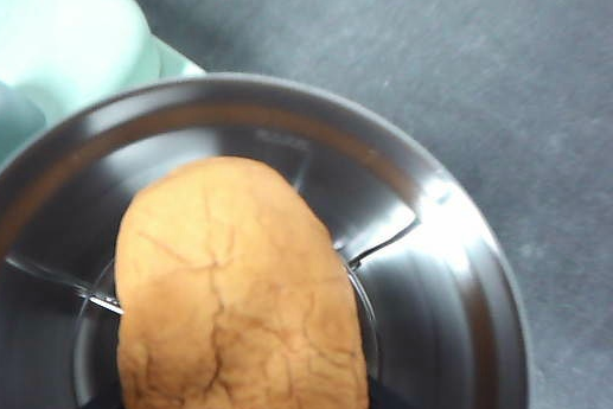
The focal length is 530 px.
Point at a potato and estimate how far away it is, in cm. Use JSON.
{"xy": [240, 346], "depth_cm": 9.2}
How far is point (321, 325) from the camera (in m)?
0.096
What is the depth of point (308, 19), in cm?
30.1
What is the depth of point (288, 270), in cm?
9.8
